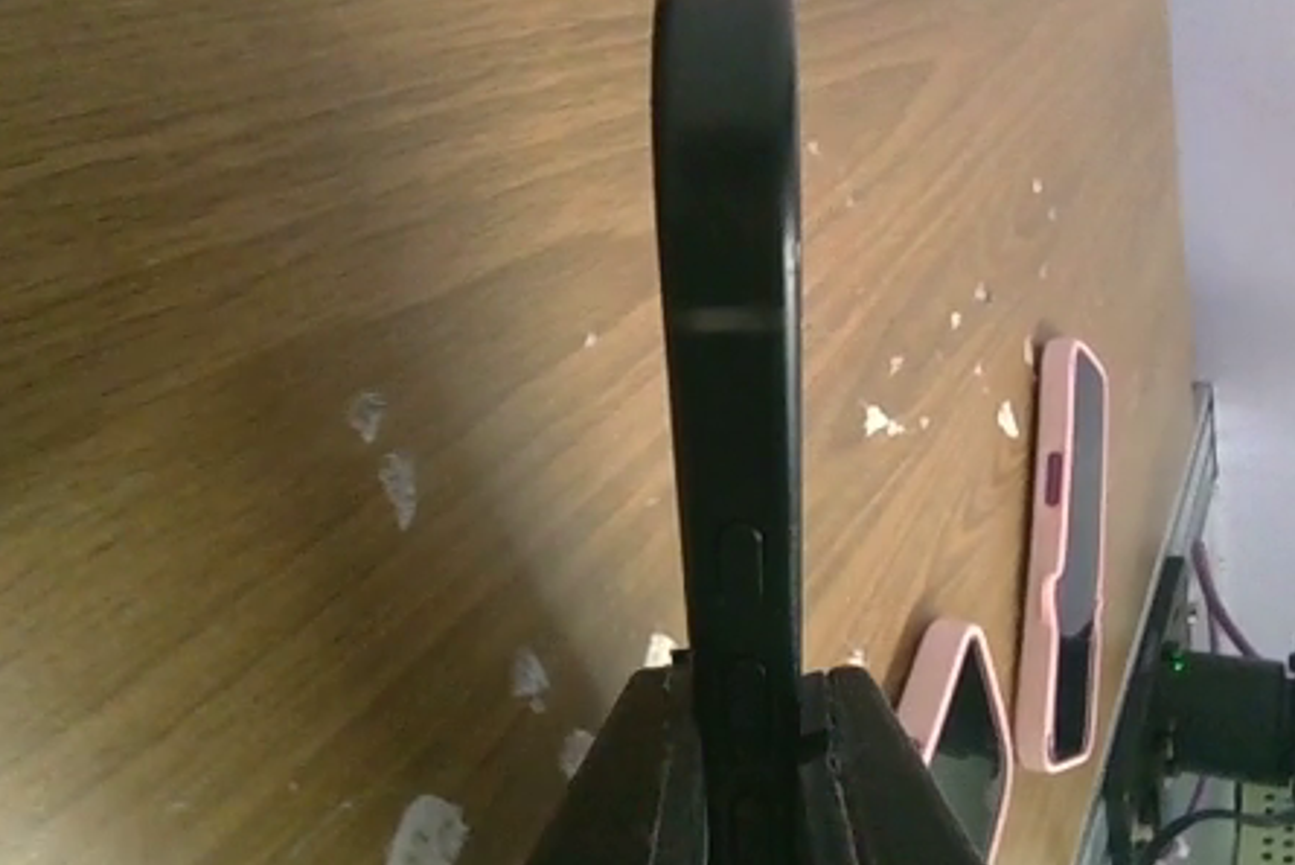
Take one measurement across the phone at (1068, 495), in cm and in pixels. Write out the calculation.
Actual size ≈ 14.9 cm
Endpoints: (1052, 771), (1078, 341)
Apparent size = √((1078 − 1052)² + (771 − 341)²) = 431 px
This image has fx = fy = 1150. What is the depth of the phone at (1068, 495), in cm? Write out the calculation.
Distance = focal length × actual size / apparent size = 1150 × 14.9 / 431 = 39.8 cm
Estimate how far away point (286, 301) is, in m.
0.129
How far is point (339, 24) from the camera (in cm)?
13.5
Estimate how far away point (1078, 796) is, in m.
0.469
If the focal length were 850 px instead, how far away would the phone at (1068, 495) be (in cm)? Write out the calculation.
Distance = focal length × actual size / apparent size = 850 × 14.9 / 431 = 29.4 cm
